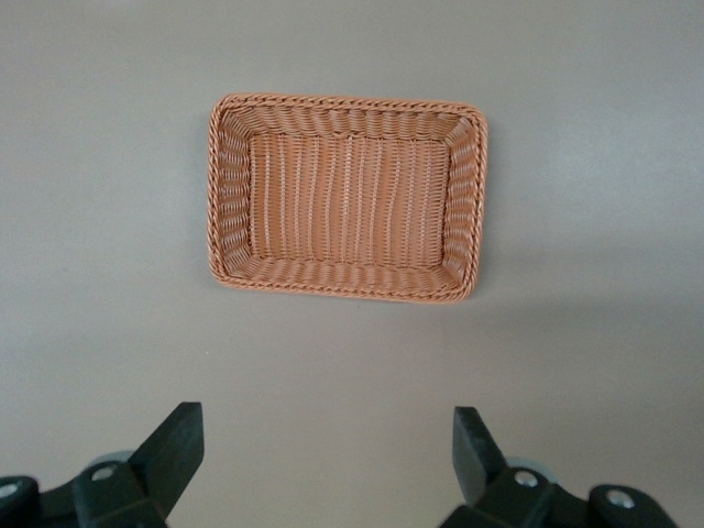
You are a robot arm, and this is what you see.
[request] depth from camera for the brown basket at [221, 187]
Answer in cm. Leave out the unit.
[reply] 55.2
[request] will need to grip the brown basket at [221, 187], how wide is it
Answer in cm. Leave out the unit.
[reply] 24.5
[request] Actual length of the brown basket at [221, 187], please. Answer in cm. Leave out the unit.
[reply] 34.6
